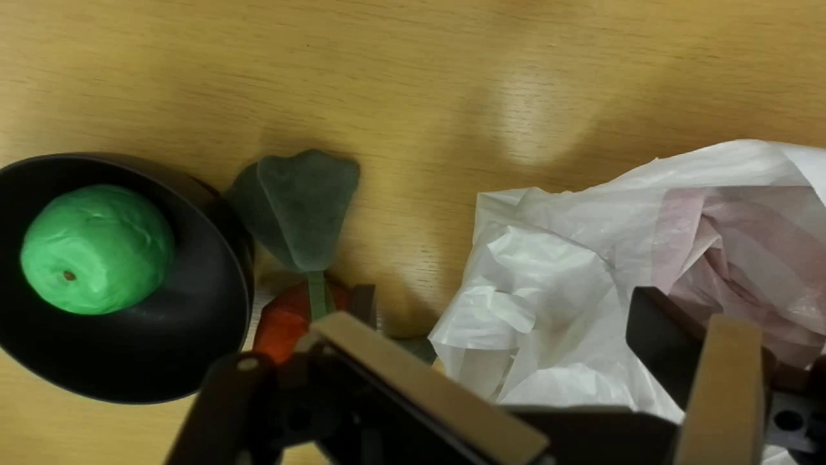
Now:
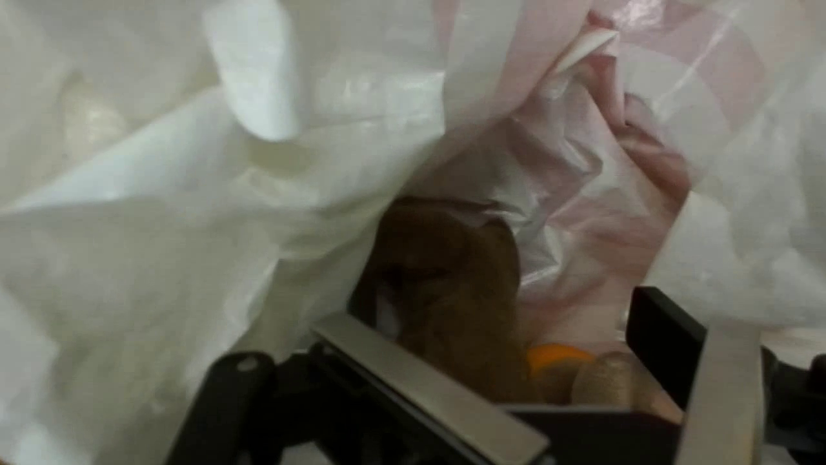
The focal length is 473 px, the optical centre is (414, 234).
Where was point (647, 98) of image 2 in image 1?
[743, 269]
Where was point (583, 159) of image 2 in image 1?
[703, 303]
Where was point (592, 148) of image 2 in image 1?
[713, 296]
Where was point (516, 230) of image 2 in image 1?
hidden
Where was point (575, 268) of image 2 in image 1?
hidden
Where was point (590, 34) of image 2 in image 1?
[699, 243]
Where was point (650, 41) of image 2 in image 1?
[742, 233]
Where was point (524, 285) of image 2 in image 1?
hidden
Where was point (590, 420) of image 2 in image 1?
on the gripper
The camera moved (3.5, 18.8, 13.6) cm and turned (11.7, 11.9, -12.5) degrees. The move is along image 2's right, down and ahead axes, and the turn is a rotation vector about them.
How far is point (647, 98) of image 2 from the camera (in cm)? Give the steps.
In image 1: (743, 269)
Lens distortion: small
With the camera's turn undone = (743, 269) rotated by (-11.7, -11.9, 12.5) degrees = (602, 416)
Parallax in y = 416 − 98 = 318 px
Pixels from centre = 416 − 234 = 182 px
Depth = (focal length × move down − pixels from centre × move ahead) ÷ parallax = (473 × 18.8 − 182 × 13.6) ÷ 318 = (8892.4 − 2475.2) ÷ 318 = 6417.2 ÷ 318 = 20.2 cm
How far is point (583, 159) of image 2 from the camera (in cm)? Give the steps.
In image 1: (703, 303)
Lens distortion: small
With the camera's turn undone = (703, 303) rotated by (-11.7, -11.9, 12.5) degrees = (565, 444)
Parallax in y = 444 − 159 = 285 px
Pixels from centre = 444 − 234 = 210 px
Depth = (focal length × move down − pixels from centre × move ahead) ÷ parallax = (473 × 18.8 − 210 × 13.6) ÷ 285 = (8892.4 − 2856) ÷ 285 = 6036.4 ÷ 285 = 21.2 cm
